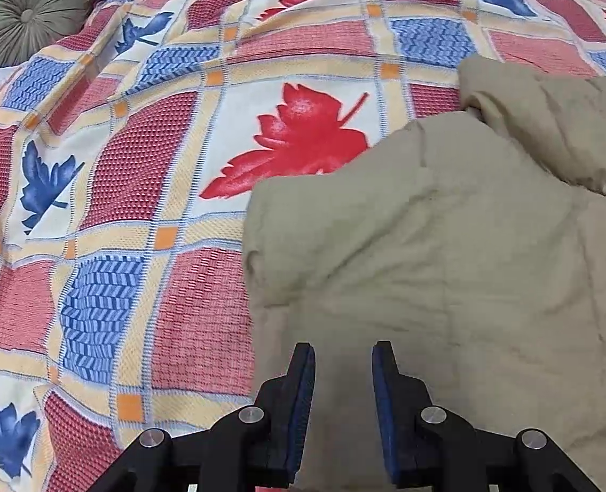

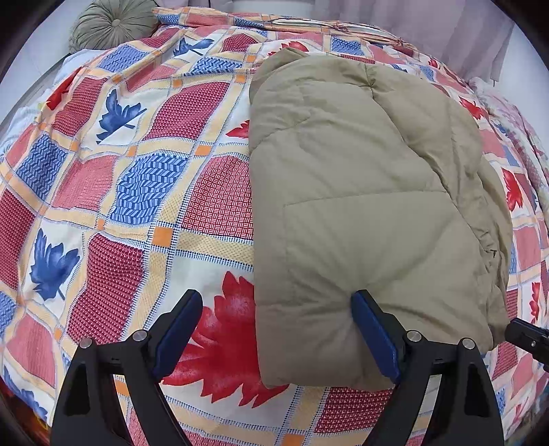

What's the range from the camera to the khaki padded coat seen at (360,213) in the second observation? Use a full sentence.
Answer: The distance between the lens and the khaki padded coat seen at (360,213) in the second observation is 116 mm.
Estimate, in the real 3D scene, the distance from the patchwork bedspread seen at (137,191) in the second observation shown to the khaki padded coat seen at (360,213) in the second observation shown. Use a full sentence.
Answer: In the real scene, the patchwork bedspread seen at (137,191) in the second observation shown and the khaki padded coat seen at (360,213) in the second observation shown are separated by 231 mm, point to point.
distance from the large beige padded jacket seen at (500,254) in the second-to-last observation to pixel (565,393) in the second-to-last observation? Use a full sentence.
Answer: A string stretched from the large beige padded jacket seen at (500,254) in the second-to-last observation to pixel (565,393) in the second-to-last observation would measure 81 mm.
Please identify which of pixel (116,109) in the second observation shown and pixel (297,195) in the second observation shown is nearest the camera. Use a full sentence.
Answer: Of pixel (116,109) in the second observation shown and pixel (297,195) in the second observation shown, the shallower in depth is pixel (297,195) in the second observation shown.
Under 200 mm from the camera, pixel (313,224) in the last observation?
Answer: yes
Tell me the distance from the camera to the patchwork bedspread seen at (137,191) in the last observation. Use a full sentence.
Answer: The distance between the lens and the patchwork bedspread seen at (137,191) in the last observation is 204 mm.
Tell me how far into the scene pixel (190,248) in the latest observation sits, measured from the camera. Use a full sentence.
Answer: Pixel (190,248) in the latest observation lies at roughly 189 mm from the camera.
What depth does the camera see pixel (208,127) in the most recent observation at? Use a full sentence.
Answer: Relative to the camera, pixel (208,127) in the most recent observation sits at a depth of 248 mm.
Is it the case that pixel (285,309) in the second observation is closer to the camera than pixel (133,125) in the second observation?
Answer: yes
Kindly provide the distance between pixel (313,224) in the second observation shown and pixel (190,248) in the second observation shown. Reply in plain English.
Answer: Straight-line distance, pixel (313,224) in the second observation shown to pixel (190,248) in the second observation shown: 125 mm.
